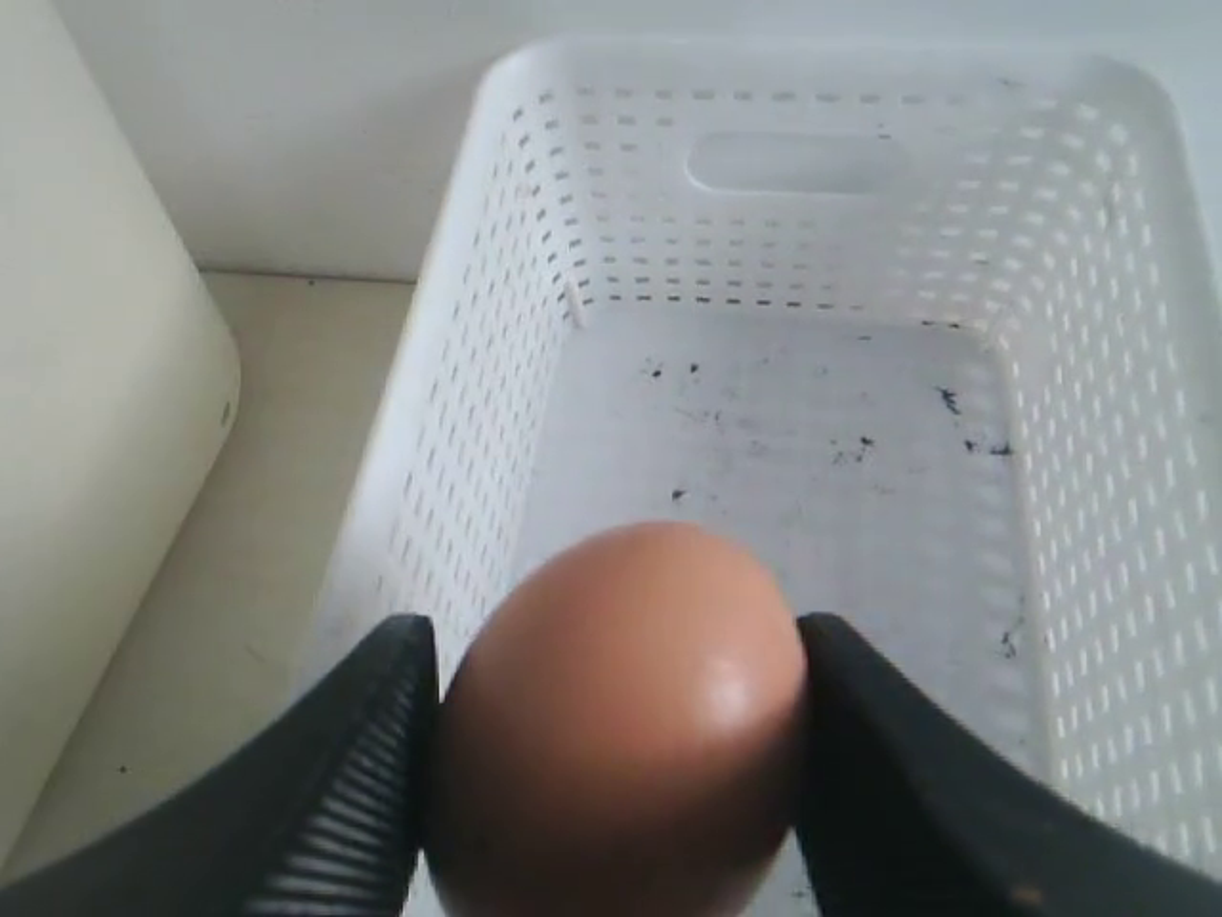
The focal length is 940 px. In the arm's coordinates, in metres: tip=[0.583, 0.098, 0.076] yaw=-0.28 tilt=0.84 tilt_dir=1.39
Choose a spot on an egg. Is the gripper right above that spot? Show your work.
Egg: at (617, 759)
Spot straight below the gripper: (619, 685)
Gap right in the picture ≈ 0.002 m
Gap up in the picture ≈ -0.013 m
Picture right, in the arm's axes = (cos(yaw), sin(yaw)) = (cos(-0.28), sin(-0.28)) = (0.961, -0.276)
Picture up, in the arm's axes = (-sin(yaw), cos(yaw)) = (0.276, 0.961)
Move = gap right × picture right + gap up × picture up = 0.002 × (0.961, -0.276) + (-0.013) × (0.276, 0.961) = (-0.002, -0.013) m
Target = tip + move = (0.583, 0.098) + (-0.002, -0.013) = (0.581, 0.085) m
Distance to move = √((-0.002)² + (-0.013)²) = 0.013 m
Lined up (within 0.02 m)? 0.013 < 0.02, so yes
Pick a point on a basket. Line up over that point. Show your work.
Basket: at (867, 314)
Spot straight below the gripper: (619, 685)
Gap right in the picture ≈ 0.062 m
Gap up in the picture ≈ 0.127 m
Picture right, in the arm's axes = (cos(yaw), sin(yaw)) = (cos(-0.28), sin(-0.28)) = (0.961, -0.276)
Picture up, in the arm's axes = (-sin(yaw), cos(yaw)) = (0.276, 0.961)
Move = gap right × picture right + gap up × picture up = 0.062 × (0.961, -0.276) + 0.127 × (0.276, 0.961) = (0.095, 0.105) m
Target = tip + move = (0.583, 0.098) + (0.095, 0.105) = (0.678, 0.203) m
Distance to move = √(0.095² + 0.105²) = 0.142 m
Lined up before the move (within 0.02 m)? 0.142 ≥ 0.02, so no
